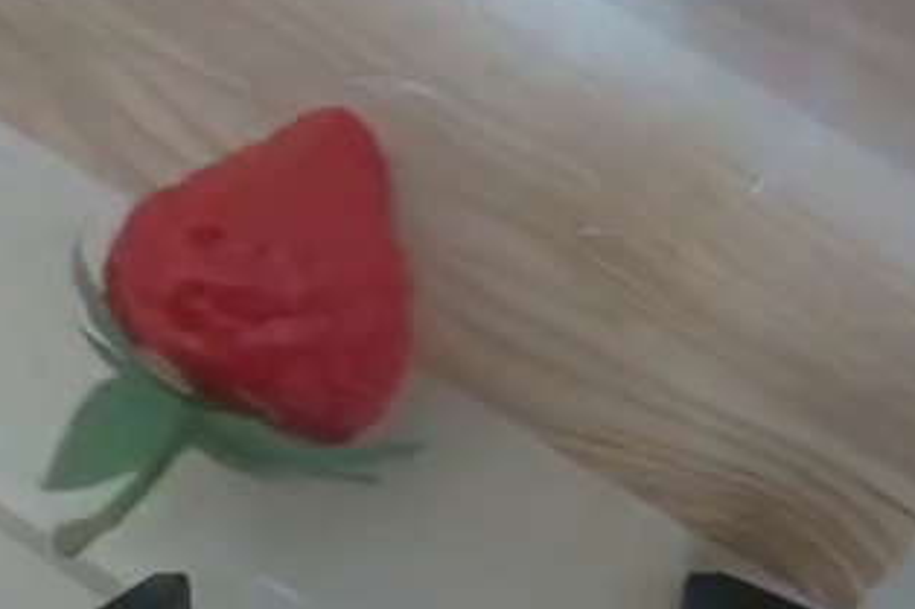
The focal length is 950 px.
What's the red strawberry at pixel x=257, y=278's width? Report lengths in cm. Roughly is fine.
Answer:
approx. 3 cm
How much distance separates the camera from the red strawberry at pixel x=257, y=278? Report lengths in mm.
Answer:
approx. 97 mm
